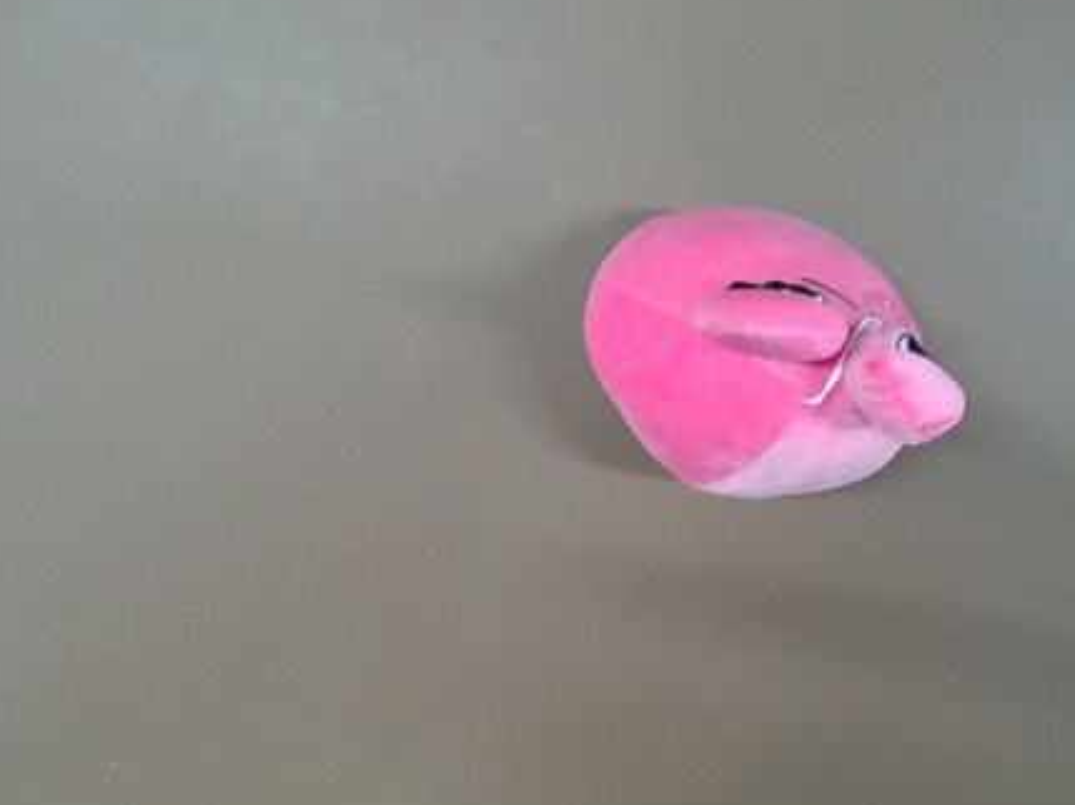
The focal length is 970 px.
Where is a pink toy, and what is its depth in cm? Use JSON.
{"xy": [755, 347], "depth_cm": 41.9}
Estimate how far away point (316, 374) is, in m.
0.606
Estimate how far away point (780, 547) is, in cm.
62.0
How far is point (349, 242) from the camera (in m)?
0.581
